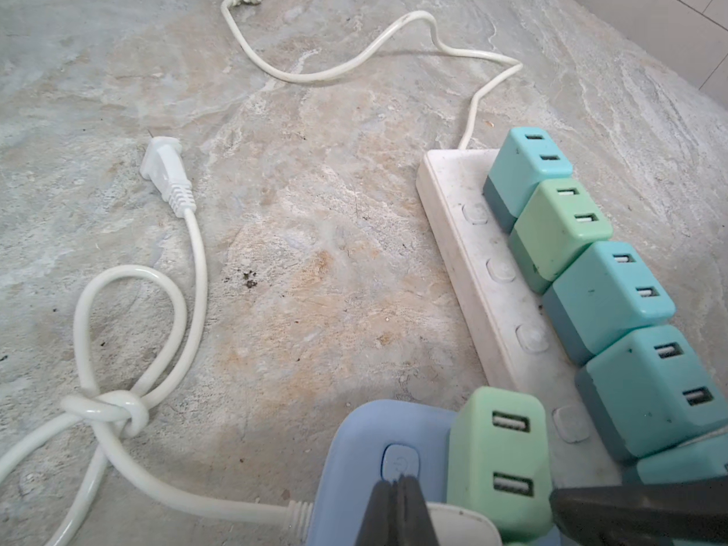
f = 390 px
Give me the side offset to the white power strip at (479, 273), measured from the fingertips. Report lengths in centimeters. 4.6 centimeters right.
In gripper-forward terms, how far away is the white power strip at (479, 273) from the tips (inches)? 4.8 inches.
